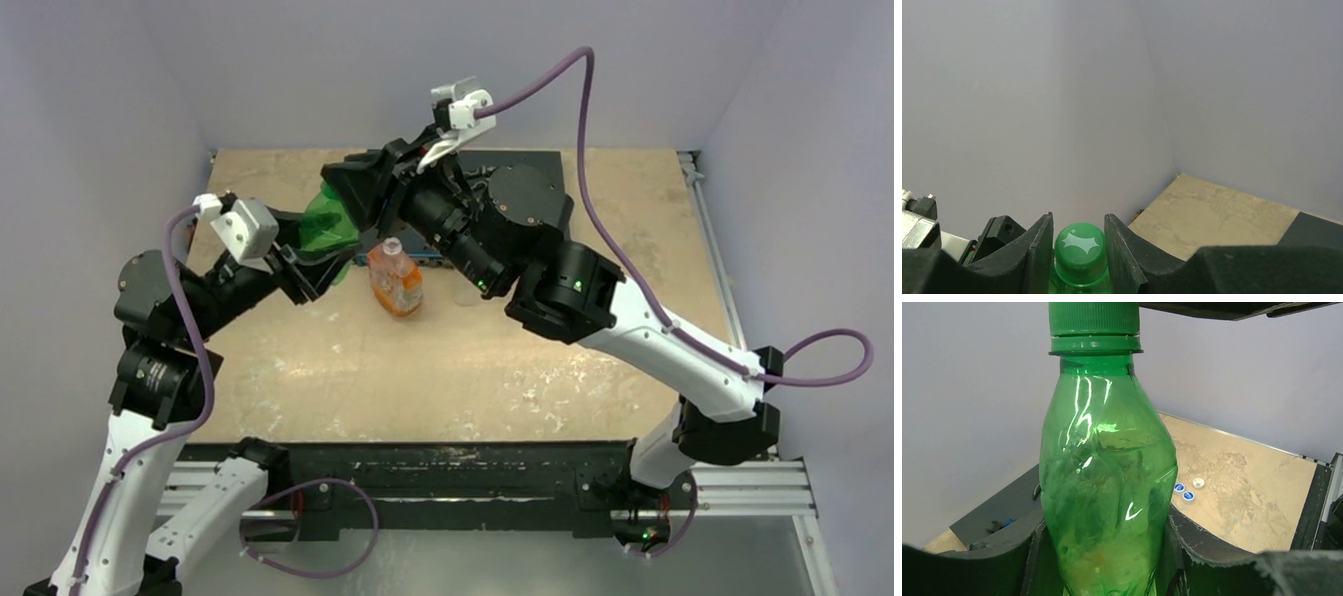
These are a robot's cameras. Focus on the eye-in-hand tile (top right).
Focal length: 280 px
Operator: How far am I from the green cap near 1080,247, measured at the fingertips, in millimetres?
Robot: 16 mm.
